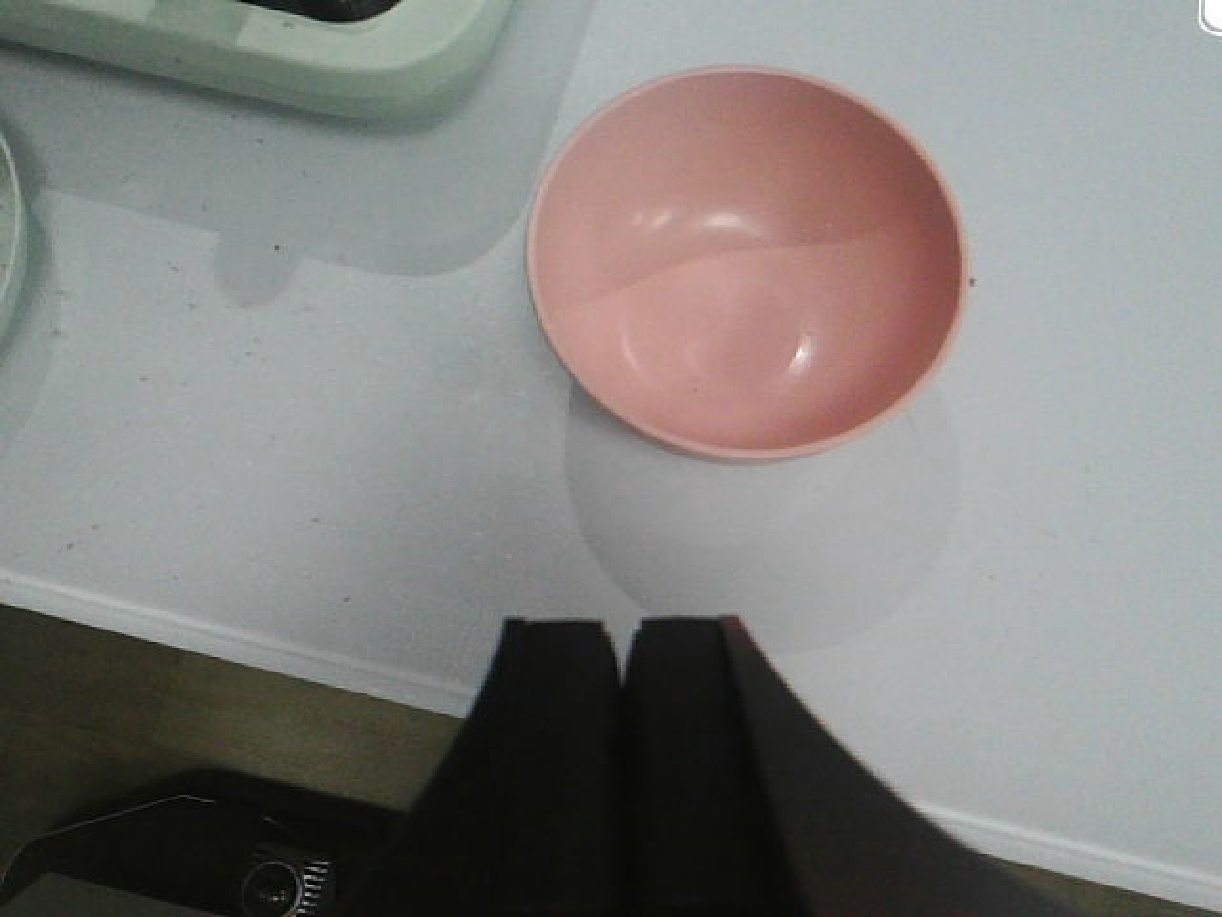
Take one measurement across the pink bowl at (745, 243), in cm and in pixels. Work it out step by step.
Actual size ≈ 13.4 cm
Opposite edges: (527, 262), (963, 262)
Size in the image = 963 − 527 = 436 px
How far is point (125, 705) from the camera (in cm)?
108.6
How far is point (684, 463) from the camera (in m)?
0.333
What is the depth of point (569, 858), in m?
0.081
